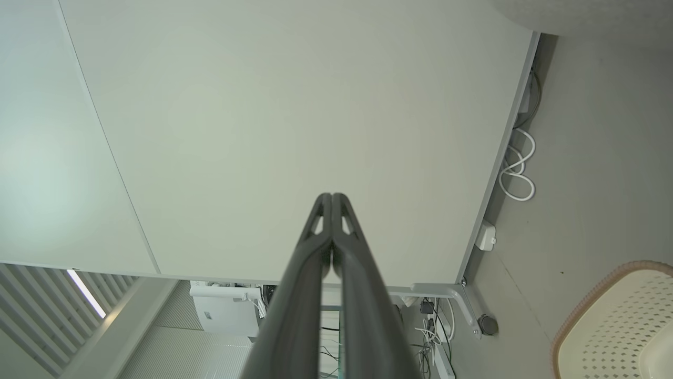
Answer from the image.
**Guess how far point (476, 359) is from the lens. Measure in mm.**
around 940 millimetres

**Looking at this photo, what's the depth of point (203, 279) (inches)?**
around 39.9 inches

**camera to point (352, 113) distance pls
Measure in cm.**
around 68.0 centimetres

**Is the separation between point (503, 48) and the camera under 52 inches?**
yes

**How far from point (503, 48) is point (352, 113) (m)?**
around 0.392 metres

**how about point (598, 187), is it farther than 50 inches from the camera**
no

